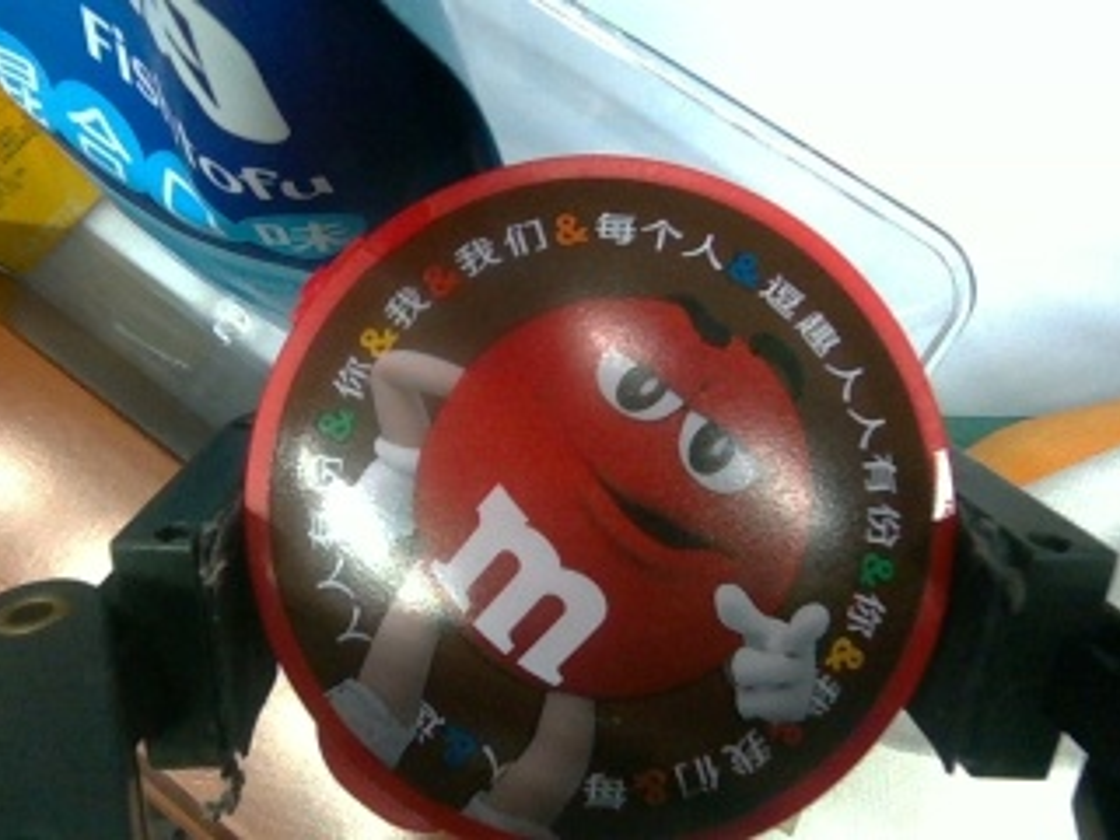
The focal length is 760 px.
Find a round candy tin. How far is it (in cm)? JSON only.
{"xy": [600, 502], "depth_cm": 7.8}
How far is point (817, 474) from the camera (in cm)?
7.8
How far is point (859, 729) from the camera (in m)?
0.076
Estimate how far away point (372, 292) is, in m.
0.077
